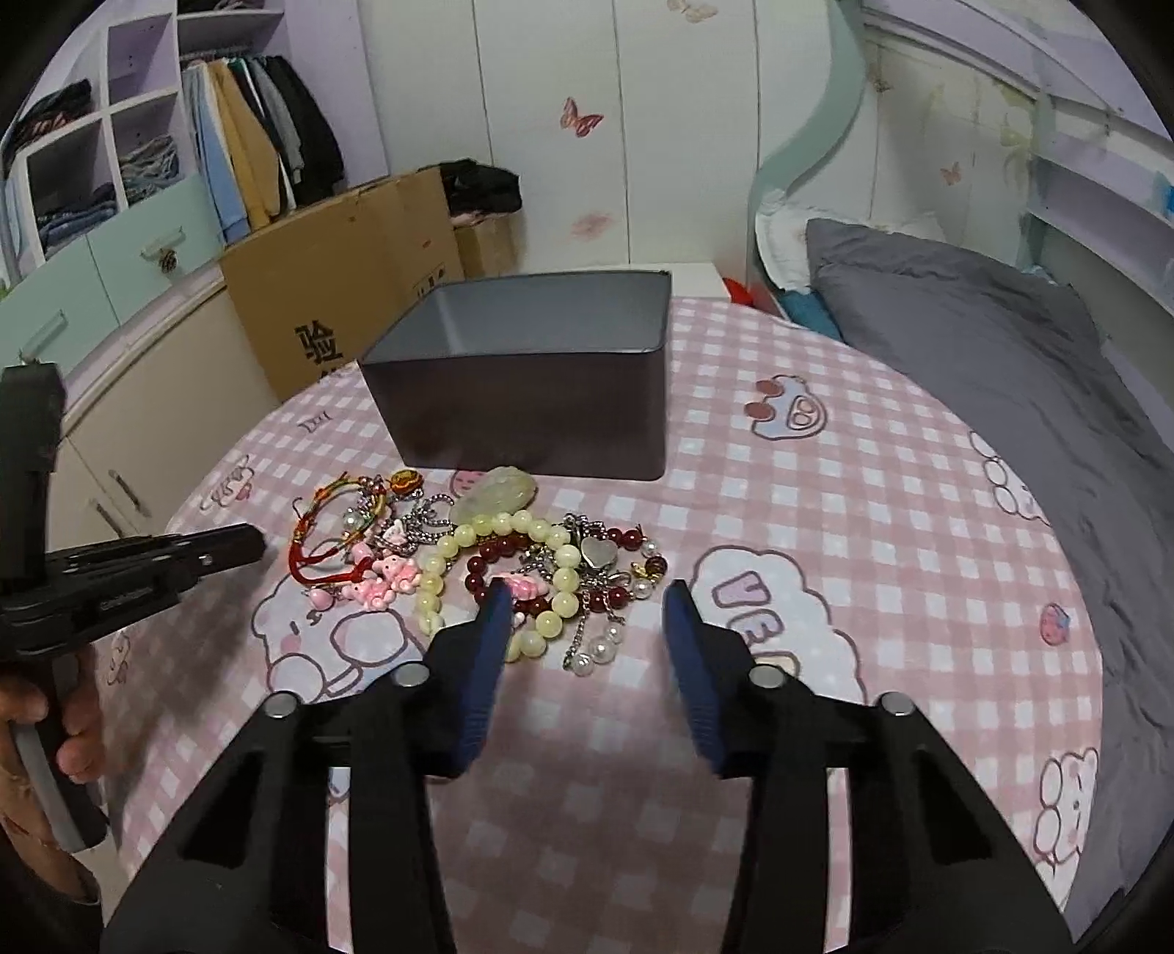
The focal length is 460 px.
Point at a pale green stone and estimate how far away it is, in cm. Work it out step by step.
Position in the image: (499, 495)
Endpoints: (451, 517), (533, 476)
Apparent span = sqrt((533 - 451)^2 + (517 - 476)^2) = 92 px
True span: about 4.2 cm
Distance from the camera = focal length * true span / apparent span = 460 * 4.2 / 92 = 21.0 cm
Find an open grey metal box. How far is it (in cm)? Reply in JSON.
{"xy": [529, 382], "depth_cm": 18.3}
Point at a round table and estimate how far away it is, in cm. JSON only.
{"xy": [880, 514], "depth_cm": 17.9}
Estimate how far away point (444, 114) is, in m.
0.986
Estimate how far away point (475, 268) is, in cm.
105.2
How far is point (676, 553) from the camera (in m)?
0.180
